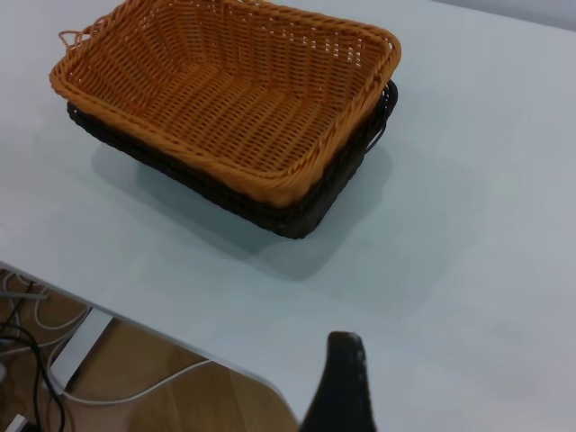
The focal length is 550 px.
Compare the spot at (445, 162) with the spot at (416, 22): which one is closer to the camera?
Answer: the spot at (445, 162)
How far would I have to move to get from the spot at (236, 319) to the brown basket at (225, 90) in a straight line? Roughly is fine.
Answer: 26 cm
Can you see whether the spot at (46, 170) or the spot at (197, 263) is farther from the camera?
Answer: the spot at (46, 170)
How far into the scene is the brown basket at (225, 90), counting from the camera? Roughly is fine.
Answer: 62 cm
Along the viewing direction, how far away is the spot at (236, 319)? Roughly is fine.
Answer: 51 cm
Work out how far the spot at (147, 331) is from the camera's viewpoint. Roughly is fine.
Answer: 52 cm
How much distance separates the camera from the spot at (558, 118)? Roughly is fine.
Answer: 62 cm
